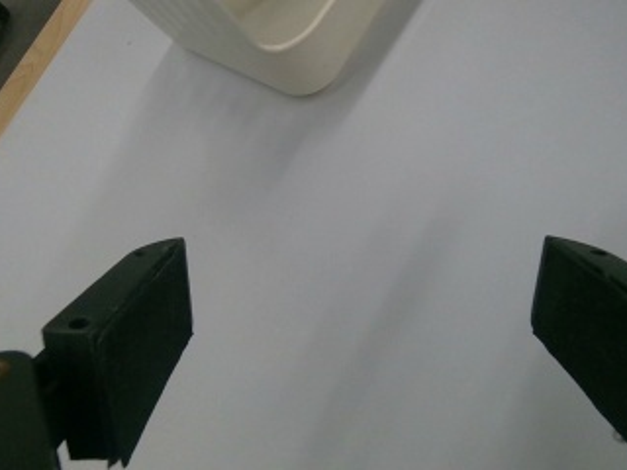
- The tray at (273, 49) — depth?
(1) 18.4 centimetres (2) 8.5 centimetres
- 1
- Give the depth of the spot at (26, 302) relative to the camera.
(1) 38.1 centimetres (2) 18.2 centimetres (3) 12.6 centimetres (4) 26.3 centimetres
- 4
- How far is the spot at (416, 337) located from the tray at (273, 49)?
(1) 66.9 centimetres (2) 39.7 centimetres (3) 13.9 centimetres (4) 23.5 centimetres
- 3
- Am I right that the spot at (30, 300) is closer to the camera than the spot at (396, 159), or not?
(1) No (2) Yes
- 1
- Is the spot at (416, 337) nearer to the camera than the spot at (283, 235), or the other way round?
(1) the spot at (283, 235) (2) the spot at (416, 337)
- 2
